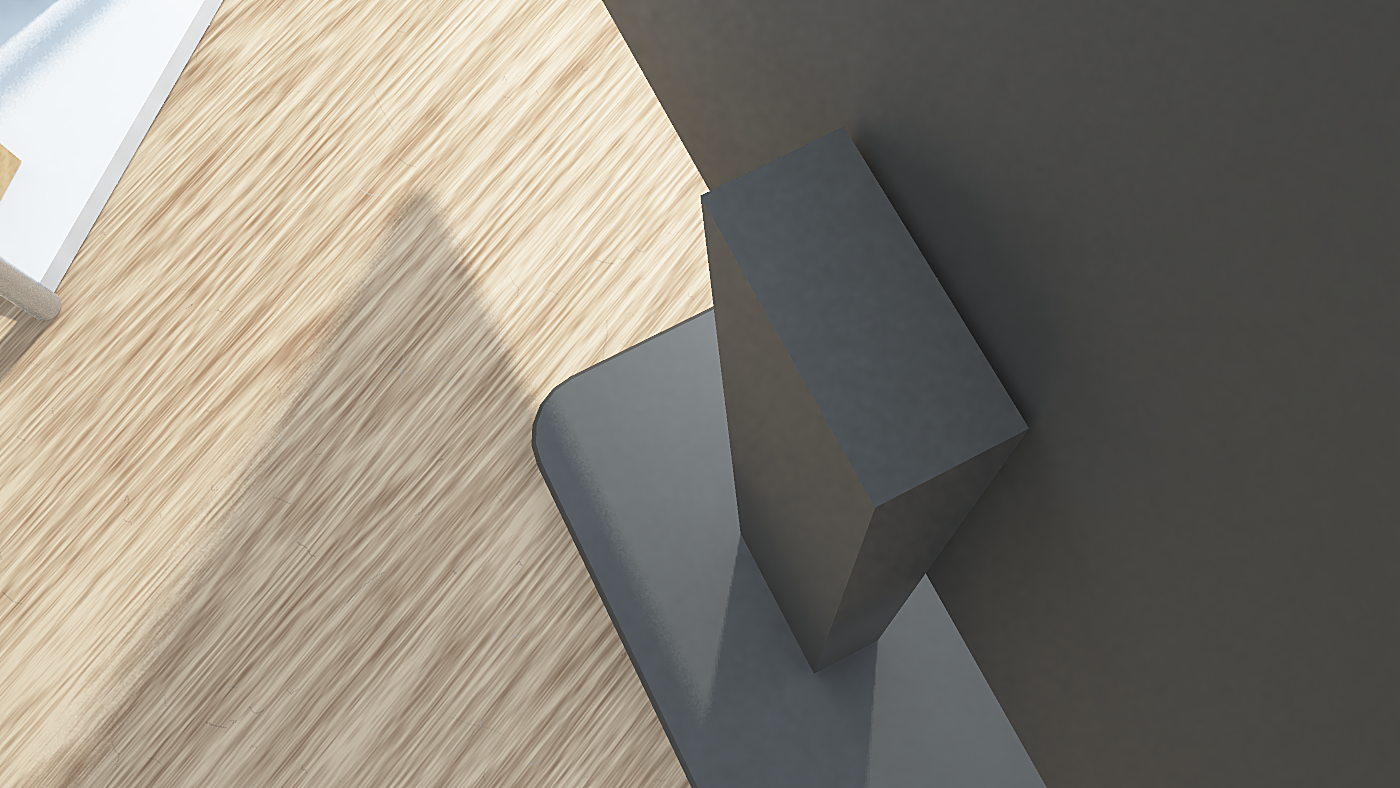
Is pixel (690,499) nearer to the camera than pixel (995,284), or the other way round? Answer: pixel (995,284)
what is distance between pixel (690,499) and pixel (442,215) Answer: 156 mm
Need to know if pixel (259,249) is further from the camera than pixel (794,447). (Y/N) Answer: Y
